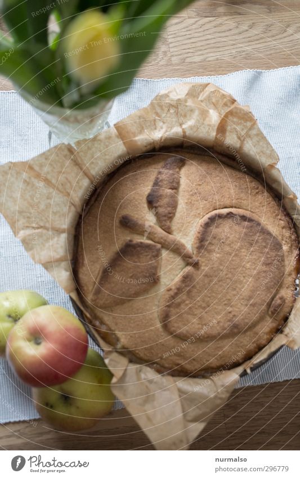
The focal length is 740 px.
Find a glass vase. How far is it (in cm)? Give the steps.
Position in the image: (73, 120)
Opposite edges: (39, 116), (109, 124)
Span in pixels = √((109 - 39)² + (124 - 116)²) = 70 px
Actual span ≈ 7.0 cm
Distance from the camera = focal length · actual span / span in pixels = 740 · 7.0 / 70 = 74.0 cm
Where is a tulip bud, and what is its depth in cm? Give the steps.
Position in the image: (90, 46)
Opposite edges: (87, 82), (94, 10)
Span in pixels = √((94 - 87)² + (82 - 10)²) = 72 px
Actual span ≈ 6.3 cm
Distance from the camera = focal length · actual span / span in pixels = 740 · 6.3 / 72 = 64.8 cm
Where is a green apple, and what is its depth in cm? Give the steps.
Position in the image: (77, 397)
Opposite edges: (45, 421), (110, 372)
Span in pixels = √((110 - 45)² + (421 - 372)²) = 81 px
Actual span ≈ 7.9 cm
Distance from the camera = focal length · actual span / span in pixels = 740 · 7.9 / 81 = 72.2 cm
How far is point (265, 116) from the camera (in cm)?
84.3
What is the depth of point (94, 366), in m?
0.729
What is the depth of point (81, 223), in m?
0.722
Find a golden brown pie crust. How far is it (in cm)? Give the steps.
Position in the image: (186, 262)
Opposite edges: (108, 178), (265, 343)
Span in pixels = √((265 - 108)² + (343 - 178)²) = 228 px
Actual span ≈ 21.6 cm
Distance from the camera = focal length · actual span / span in pixels = 740 · 21.6 / 228 = 70.1 cm
